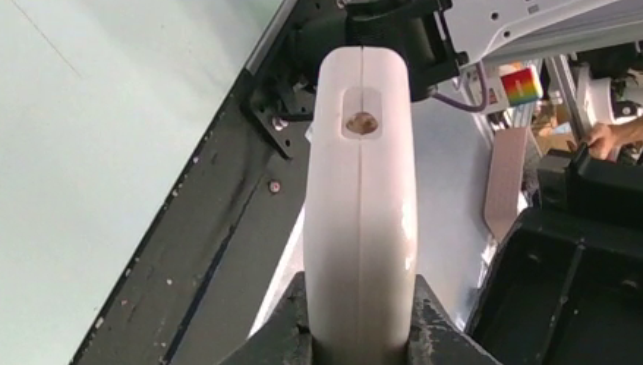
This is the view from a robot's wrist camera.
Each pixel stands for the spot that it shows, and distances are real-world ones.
distance from the spot at (71, 84) to the spot at (224, 181) = 13.6 cm
direct distance the spot at (169, 112)–the spot at (2, 183) = 13.0 cm
Euclidean the spot at (223, 139)–the spot at (63, 225) = 14.7 cm
